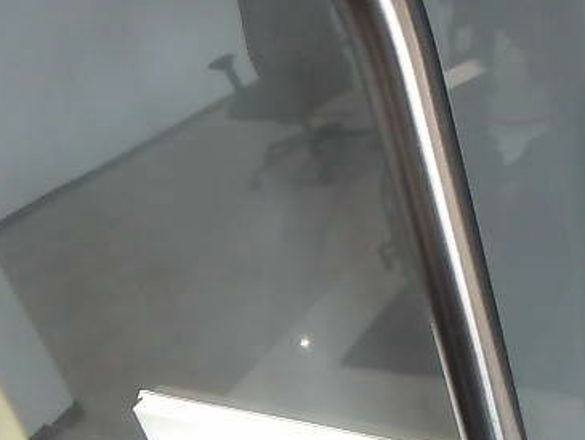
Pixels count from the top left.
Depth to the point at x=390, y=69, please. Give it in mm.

212

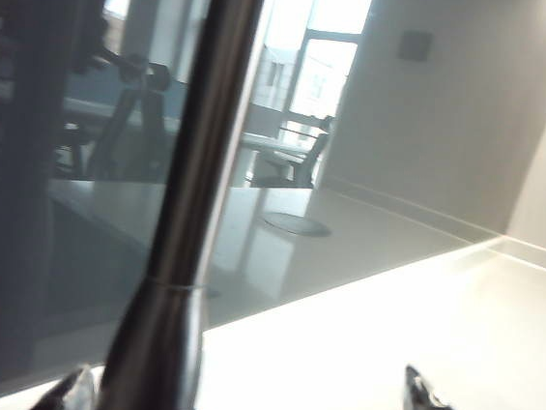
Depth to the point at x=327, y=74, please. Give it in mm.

366

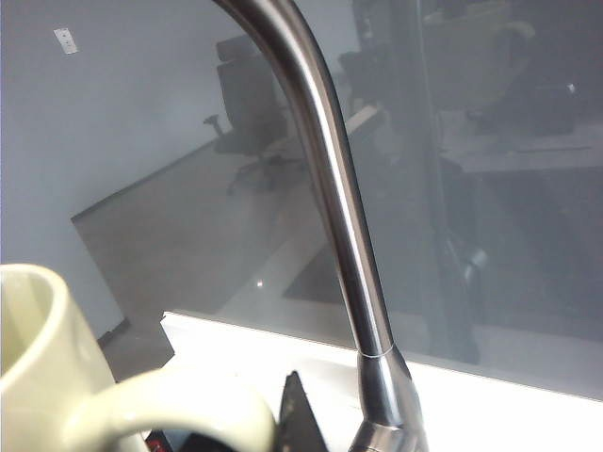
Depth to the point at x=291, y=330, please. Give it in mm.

433

